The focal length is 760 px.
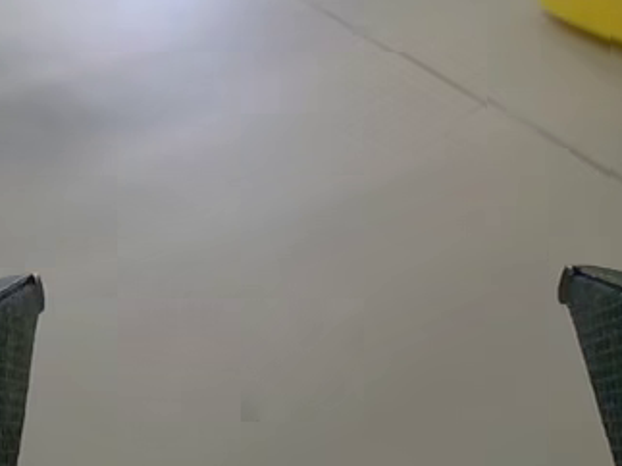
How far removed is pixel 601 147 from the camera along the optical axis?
32.3 centimetres

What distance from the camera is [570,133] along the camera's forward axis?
33.1 cm

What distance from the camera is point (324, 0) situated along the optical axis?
44.7cm

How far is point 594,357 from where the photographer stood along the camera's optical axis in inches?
3.88

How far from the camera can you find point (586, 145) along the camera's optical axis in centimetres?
32.4

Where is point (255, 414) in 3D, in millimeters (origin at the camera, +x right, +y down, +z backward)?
(-14, 46, -192)

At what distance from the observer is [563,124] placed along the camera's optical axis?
338 millimetres

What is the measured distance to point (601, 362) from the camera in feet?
0.315

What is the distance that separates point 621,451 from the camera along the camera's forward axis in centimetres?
9.1

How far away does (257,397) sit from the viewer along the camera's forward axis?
19.7 cm
